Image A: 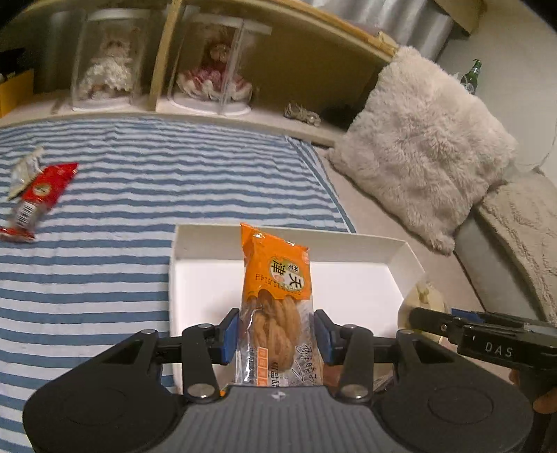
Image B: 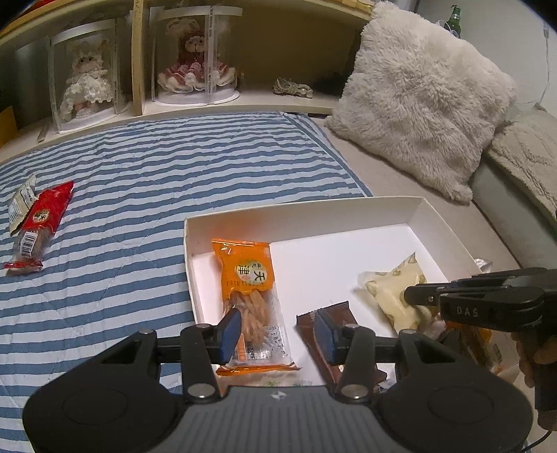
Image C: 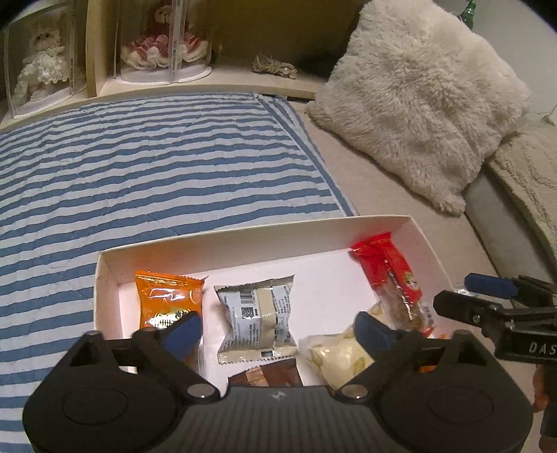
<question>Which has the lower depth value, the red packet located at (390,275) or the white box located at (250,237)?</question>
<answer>white box</answer>
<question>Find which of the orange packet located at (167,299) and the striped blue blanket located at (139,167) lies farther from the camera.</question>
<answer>striped blue blanket</answer>
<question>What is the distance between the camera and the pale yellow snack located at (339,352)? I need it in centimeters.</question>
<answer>18.9</answer>
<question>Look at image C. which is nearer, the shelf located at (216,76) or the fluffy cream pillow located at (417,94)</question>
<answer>fluffy cream pillow</answer>
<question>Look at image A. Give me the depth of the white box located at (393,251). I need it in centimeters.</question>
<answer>36.1</answer>
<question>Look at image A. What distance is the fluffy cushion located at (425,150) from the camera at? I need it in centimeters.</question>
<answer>41.0</answer>
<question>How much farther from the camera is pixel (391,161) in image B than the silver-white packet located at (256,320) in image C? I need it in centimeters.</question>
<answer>27.9</answer>
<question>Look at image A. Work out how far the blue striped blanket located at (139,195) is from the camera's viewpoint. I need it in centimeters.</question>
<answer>28.3</answer>
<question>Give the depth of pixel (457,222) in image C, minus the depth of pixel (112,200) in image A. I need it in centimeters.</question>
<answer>16.2</answer>
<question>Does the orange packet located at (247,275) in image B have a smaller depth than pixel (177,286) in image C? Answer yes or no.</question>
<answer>No.</answer>
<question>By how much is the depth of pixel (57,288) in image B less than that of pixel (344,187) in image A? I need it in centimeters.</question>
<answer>31.9</answer>
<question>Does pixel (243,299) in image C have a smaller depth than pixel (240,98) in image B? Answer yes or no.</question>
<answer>Yes.</answer>
